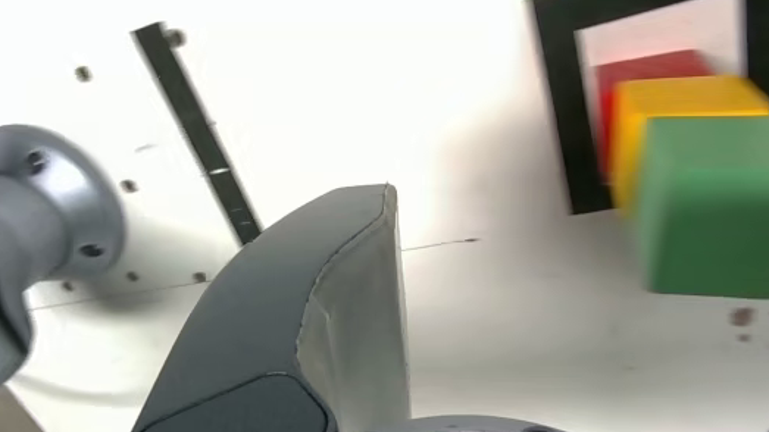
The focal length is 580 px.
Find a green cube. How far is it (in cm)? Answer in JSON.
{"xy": [732, 187], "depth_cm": 14.6}
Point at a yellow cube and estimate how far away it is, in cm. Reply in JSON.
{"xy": [699, 94], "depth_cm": 19.0}
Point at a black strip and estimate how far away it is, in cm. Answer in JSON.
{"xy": [174, 81], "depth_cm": 29.7}
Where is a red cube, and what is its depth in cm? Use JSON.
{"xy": [677, 65], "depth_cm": 22.8}
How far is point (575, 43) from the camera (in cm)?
24.7
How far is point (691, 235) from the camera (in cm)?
15.6
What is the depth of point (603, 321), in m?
0.318
